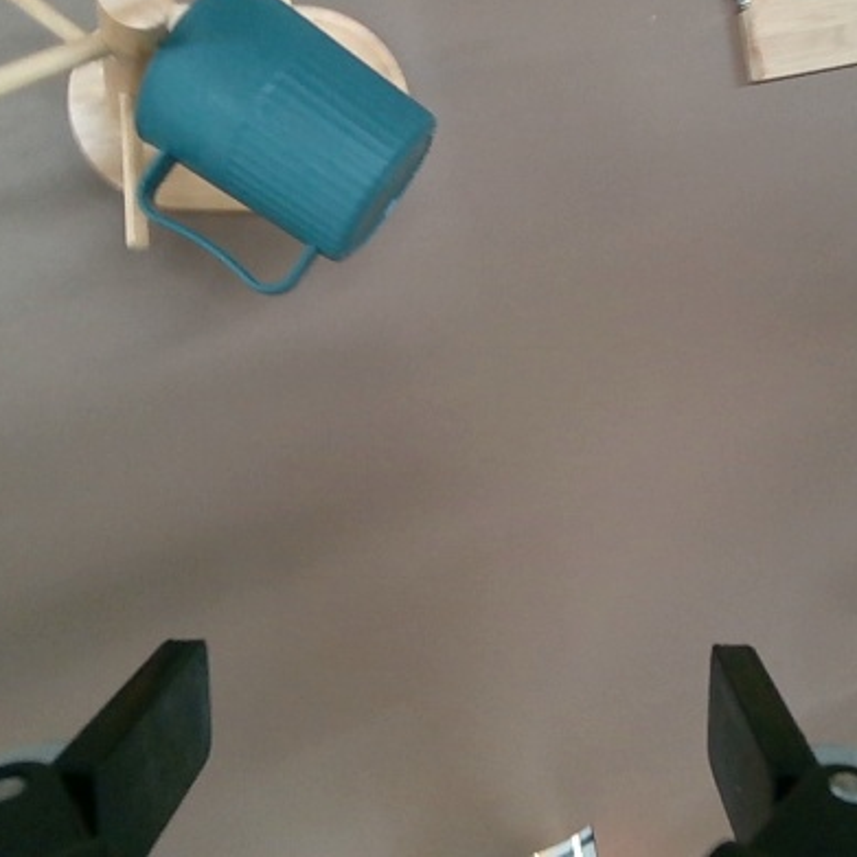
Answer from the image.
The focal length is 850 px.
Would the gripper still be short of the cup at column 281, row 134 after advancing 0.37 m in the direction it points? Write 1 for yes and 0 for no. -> 0
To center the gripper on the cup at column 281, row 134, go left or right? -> Left
